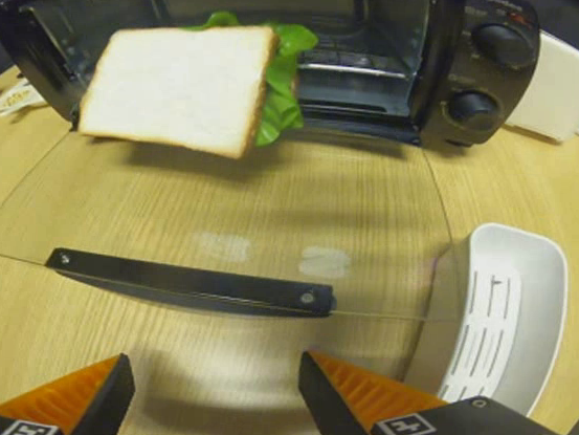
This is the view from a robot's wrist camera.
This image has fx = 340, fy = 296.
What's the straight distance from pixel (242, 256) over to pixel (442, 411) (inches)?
6.0 in.

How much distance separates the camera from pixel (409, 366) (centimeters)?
16.5 cm.

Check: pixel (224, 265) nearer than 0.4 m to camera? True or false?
True.

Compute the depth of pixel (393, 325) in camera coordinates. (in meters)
0.179 m.

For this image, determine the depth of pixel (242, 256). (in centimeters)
20.5 cm.

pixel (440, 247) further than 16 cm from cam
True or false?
True.

